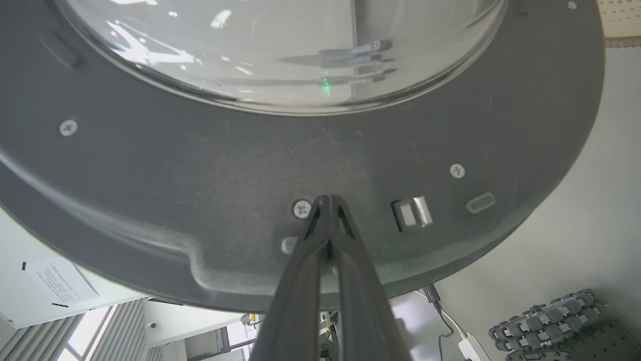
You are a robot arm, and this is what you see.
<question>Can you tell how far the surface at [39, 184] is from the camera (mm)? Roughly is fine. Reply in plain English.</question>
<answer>125 millimeters.</answer>
